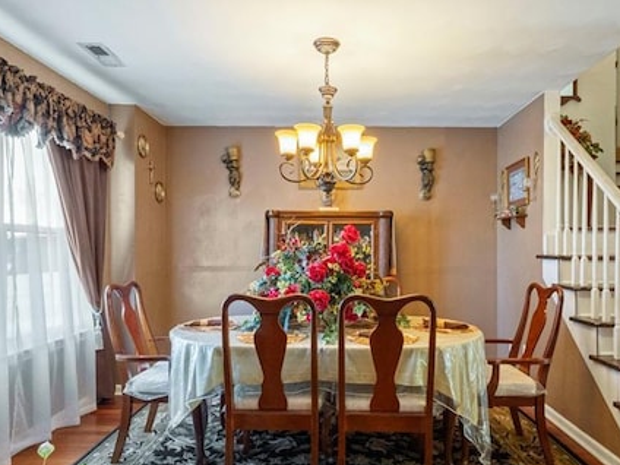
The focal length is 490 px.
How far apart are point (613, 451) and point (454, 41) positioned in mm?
2427

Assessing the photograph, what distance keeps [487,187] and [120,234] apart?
10.9ft

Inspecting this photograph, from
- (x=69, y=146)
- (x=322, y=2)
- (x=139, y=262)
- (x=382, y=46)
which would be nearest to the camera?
(x=322, y=2)

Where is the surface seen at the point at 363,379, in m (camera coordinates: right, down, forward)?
(0.25, 0.70, 2.29)

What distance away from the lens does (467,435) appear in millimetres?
2348

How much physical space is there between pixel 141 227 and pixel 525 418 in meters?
3.38

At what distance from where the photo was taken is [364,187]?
4750mm

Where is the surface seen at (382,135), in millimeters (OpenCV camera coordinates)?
(703, -925, 4760)

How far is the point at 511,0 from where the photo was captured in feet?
7.58

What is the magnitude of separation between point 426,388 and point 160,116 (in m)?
3.47

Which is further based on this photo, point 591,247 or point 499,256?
point 499,256

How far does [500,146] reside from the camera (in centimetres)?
459

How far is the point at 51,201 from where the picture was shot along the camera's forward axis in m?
3.49

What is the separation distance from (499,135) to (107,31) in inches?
134

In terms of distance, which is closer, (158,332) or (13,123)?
(13,123)

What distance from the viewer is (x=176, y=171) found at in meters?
4.89

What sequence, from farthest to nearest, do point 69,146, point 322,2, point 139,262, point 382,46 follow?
point 139,262, point 69,146, point 382,46, point 322,2

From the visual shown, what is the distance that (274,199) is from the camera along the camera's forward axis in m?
4.82

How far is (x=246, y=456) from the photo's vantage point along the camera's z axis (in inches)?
111

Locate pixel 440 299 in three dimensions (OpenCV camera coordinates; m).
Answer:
(1.27, 0.65, 4.67)

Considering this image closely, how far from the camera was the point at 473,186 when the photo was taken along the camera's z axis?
469cm

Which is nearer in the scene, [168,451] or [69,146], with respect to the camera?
[168,451]

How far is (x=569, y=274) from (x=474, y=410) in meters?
1.47
